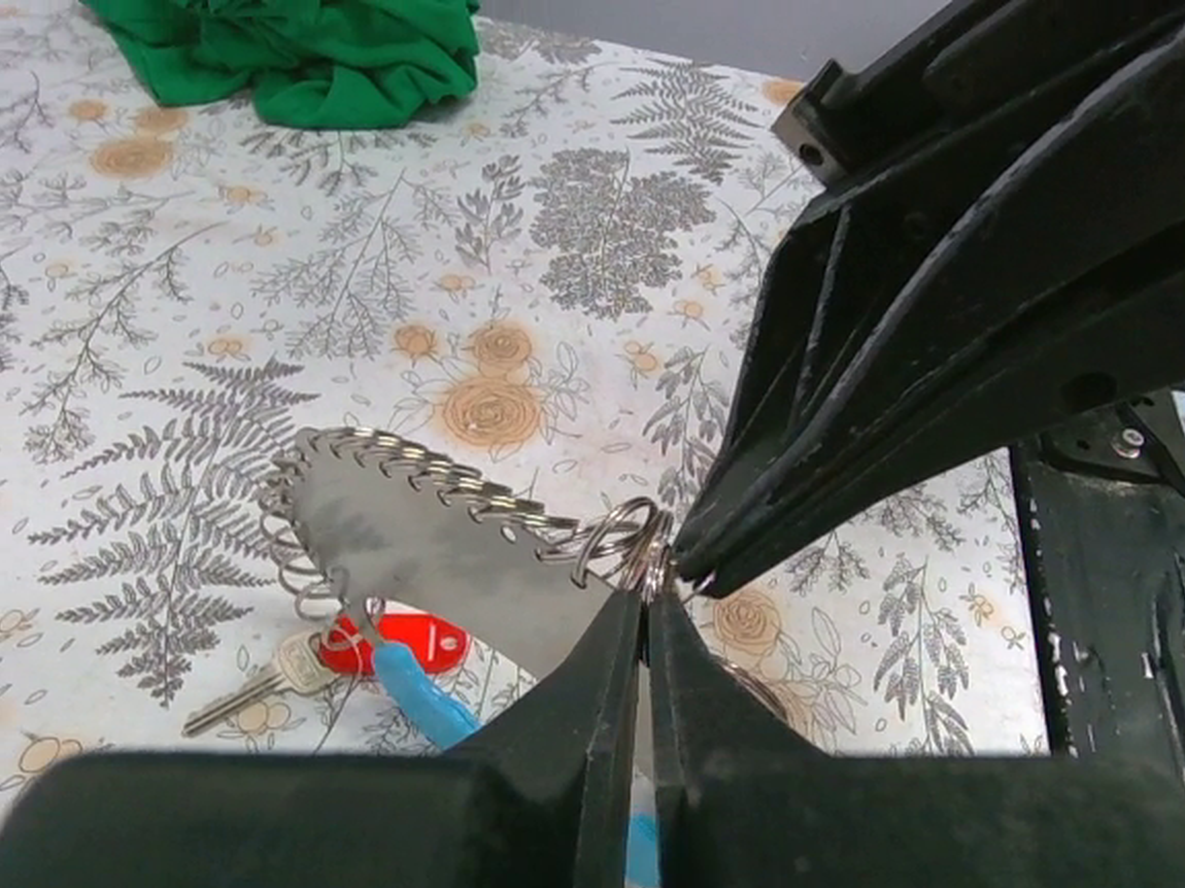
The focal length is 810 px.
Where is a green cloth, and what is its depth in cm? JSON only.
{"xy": [322, 62], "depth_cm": 46.6}
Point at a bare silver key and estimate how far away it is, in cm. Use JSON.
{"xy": [295, 670], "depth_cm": 26.6}
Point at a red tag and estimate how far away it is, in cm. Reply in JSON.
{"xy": [437, 643], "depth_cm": 27.0}
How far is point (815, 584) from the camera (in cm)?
31.3
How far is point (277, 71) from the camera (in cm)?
46.8
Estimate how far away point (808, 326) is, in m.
0.173
